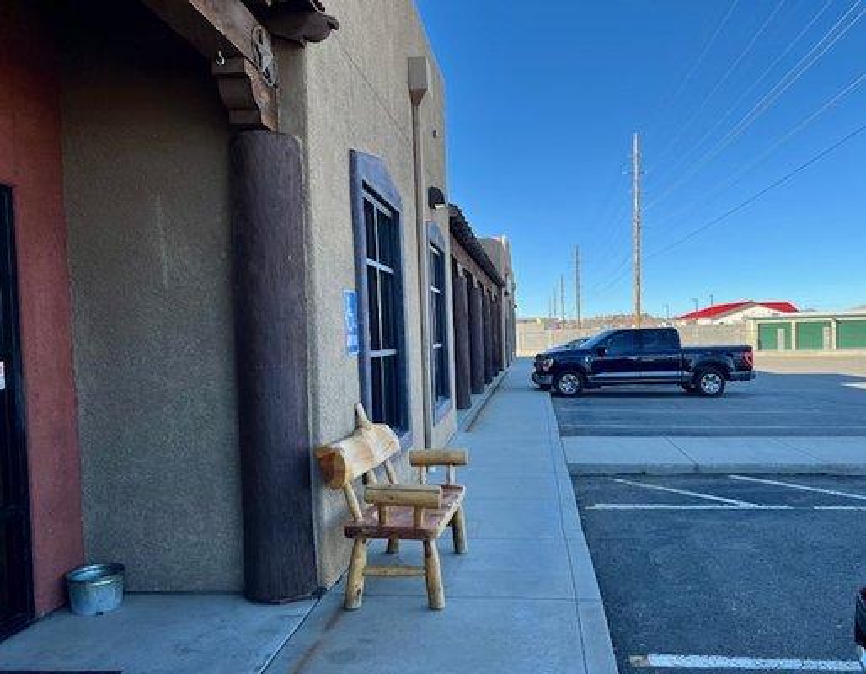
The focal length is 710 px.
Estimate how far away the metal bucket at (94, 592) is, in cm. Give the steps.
Opposite edges: (66, 588), (124, 588)
Physical span ~ 33.2 cm
Apparent span = 124 - 66 = 58 px
Distance from the camera = focal length * physical span / apparent span = 710 * 33.2 / 58 = 406.4 cm
